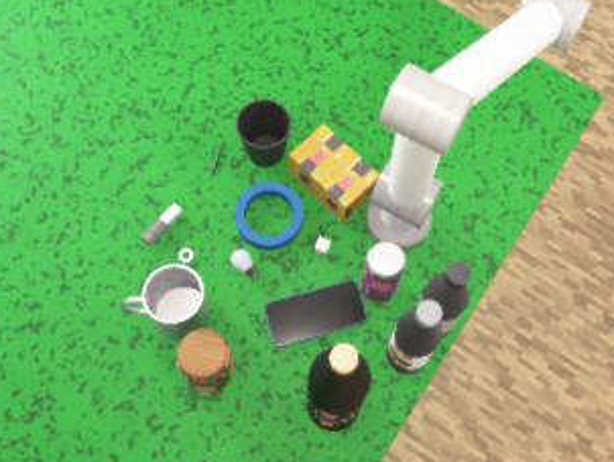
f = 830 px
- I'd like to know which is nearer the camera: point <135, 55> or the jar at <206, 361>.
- The jar at <206, 361>
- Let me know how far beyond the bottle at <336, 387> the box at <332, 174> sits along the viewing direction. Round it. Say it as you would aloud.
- Twenty-seven centimetres
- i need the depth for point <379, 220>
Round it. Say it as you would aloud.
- One hundred twenty-six centimetres
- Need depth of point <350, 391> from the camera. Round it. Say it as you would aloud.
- Ninety-nine centimetres
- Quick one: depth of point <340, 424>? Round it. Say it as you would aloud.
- One hundred twelve centimetres
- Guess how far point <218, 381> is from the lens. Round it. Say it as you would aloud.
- One hundred fifteen centimetres
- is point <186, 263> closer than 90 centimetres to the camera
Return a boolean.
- False
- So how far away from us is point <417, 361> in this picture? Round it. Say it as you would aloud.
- One hundred twelve centimetres
